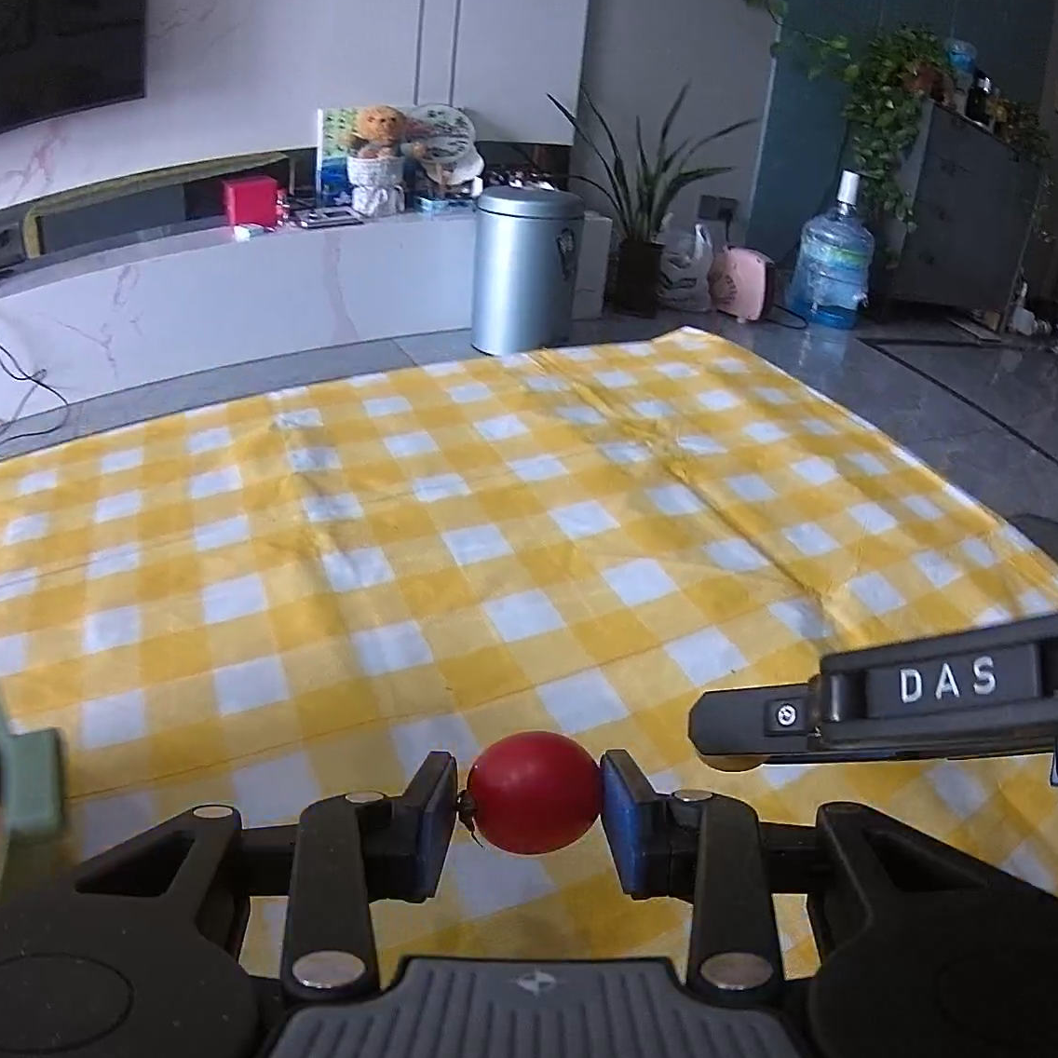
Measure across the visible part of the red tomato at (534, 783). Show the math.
True span ≈ 2.8 cm
Endpoints: (534, 731), (534, 855)
Span in pixels = 855 − 731 = 124 px
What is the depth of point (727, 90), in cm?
181.2
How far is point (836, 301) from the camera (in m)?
2.163
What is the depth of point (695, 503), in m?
0.403
